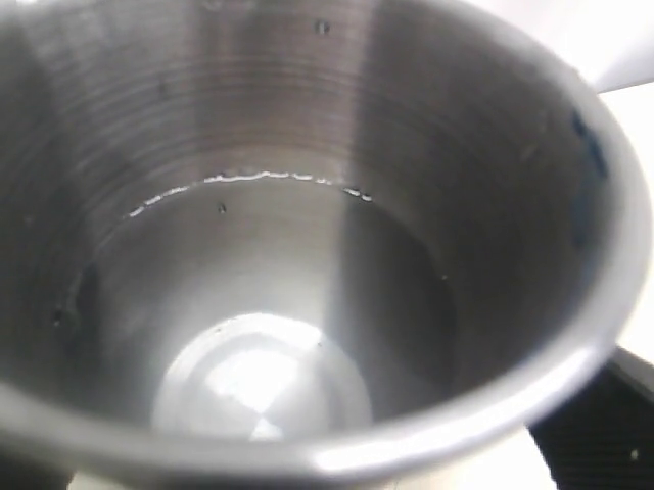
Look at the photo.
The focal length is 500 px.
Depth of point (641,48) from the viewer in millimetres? 325 millimeters
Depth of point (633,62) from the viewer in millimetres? 329 millimeters
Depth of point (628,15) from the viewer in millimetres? 298 millimeters
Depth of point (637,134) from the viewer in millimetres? 288 millimeters
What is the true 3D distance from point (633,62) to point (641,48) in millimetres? 9 millimeters
